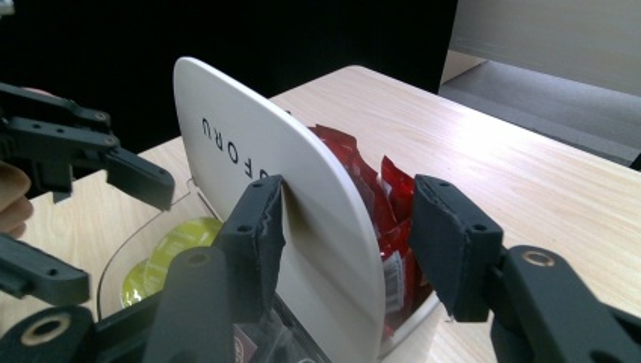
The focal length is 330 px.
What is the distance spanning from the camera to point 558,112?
1.660m

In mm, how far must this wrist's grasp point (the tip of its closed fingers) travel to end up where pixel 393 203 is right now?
35

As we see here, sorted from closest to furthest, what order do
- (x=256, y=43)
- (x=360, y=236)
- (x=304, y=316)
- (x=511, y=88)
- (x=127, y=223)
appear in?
(x=360, y=236)
(x=304, y=316)
(x=127, y=223)
(x=256, y=43)
(x=511, y=88)

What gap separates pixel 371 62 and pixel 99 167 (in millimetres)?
1100

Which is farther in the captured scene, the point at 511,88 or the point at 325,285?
the point at 511,88

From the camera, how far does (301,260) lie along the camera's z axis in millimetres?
106

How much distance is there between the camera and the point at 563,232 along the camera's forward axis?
0.303m

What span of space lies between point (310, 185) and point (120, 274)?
164 mm

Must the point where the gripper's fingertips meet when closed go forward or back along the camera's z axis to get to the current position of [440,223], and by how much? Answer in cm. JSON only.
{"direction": "back", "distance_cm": 3.2}

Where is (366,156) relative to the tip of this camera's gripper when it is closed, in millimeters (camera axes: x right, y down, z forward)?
(52, -38, 314)

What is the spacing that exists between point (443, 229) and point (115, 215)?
0.426 meters

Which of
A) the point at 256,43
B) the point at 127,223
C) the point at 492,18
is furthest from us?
the point at 492,18

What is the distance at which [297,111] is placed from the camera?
543 mm

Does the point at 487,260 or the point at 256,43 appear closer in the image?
the point at 487,260

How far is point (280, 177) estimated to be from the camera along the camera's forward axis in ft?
0.316

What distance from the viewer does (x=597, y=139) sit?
146.8 cm

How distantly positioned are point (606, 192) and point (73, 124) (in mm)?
459

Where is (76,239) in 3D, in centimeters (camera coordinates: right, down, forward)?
(-28.1, 6.8, 37.6)

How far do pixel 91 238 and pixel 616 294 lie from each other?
50.7cm

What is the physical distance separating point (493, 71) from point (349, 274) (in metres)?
2.406

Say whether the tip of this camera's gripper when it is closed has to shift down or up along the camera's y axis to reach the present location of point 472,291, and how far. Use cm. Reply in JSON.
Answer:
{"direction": "down", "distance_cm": 1.8}

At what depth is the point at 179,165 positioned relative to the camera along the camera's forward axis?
0.466 meters

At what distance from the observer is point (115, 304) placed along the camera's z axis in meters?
0.184

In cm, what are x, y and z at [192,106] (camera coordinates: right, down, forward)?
(-6.5, -3.8, 16.8)

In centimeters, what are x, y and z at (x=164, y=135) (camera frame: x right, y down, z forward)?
(-41.6, -12.2, 87.3)

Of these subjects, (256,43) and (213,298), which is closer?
(213,298)

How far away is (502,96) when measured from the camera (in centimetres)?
186.2
